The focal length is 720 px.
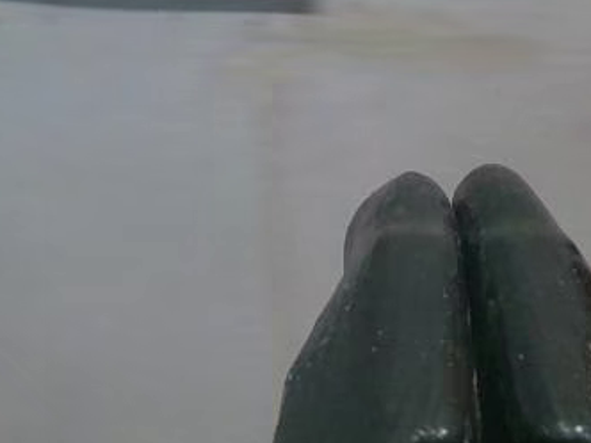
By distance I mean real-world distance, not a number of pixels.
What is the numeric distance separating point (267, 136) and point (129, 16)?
10.4 centimetres

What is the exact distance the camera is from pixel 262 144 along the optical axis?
441 mm

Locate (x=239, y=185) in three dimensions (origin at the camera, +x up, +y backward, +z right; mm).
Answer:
(22, -462, -34)

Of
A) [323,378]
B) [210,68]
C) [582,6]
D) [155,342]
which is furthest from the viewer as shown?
[155,342]

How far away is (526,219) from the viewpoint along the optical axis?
0.078 m

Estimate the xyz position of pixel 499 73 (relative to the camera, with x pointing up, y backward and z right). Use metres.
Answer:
(0.080, -0.377, 0.110)

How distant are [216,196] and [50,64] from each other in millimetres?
127

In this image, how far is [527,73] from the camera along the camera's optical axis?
1.223 ft

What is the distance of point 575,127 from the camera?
1.246 ft

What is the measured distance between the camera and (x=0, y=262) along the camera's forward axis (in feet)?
1.814

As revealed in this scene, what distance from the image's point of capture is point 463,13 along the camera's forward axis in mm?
366

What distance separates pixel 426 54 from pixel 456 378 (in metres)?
0.342

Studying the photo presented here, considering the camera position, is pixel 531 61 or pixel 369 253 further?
pixel 531 61

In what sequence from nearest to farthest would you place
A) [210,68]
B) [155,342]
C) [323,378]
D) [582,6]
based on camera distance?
[323,378] → [582,6] → [210,68] → [155,342]

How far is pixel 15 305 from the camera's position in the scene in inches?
22.53

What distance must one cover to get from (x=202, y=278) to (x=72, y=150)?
0.392ft

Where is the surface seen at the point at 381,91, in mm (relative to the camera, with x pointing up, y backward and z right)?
(73, -401, 49)

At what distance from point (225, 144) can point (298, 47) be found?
82mm

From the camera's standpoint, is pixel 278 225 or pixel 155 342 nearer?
pixel 278 225

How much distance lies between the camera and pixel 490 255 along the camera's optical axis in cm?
7.4

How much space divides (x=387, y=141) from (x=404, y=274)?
35.3 centimetres

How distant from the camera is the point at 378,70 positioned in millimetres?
395
